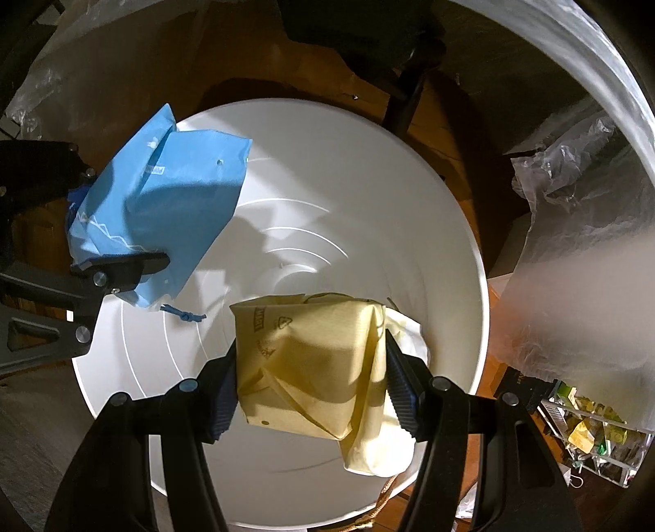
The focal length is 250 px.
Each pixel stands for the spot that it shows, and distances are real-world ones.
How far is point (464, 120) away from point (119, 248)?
134.3cm

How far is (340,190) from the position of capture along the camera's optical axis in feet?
0.617

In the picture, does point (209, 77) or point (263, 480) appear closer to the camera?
point (263, 480)

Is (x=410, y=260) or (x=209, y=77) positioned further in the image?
(x=209, y=77)

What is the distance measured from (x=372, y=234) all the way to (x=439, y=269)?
7.6 cm

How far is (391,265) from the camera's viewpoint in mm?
204

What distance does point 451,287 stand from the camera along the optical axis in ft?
0.435

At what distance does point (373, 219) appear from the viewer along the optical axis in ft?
0.626

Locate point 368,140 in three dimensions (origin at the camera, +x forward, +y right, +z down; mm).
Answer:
(129, 31, -79)

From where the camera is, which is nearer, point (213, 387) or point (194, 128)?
point (213, 387)

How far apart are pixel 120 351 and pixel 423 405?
0.676ft

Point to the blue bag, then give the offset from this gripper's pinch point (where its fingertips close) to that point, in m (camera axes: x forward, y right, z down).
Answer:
(164,197), offset (-0.039, -0.065, -0.070)

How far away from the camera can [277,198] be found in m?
0.221

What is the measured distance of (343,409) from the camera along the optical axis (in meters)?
0.083

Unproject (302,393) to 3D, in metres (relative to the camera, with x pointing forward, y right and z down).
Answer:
(0.083, -0.005, 0.042)

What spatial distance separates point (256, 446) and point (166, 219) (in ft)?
0.615

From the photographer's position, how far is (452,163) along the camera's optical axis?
84.5 centimetres

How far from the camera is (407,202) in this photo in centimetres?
14.6

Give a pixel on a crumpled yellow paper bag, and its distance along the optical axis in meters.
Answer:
(311, 368), 0.083 meters
